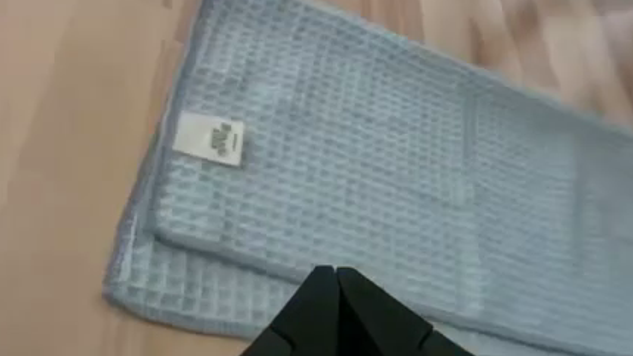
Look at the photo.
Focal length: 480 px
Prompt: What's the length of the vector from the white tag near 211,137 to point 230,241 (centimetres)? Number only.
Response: 5.7

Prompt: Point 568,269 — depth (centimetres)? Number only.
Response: 29.4

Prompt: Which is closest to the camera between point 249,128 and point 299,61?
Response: point 249,128

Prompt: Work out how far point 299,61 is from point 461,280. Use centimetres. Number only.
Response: 15.8

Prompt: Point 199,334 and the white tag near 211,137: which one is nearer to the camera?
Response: point 199,334

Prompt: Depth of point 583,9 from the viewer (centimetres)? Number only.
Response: 52.3

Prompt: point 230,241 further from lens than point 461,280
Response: no

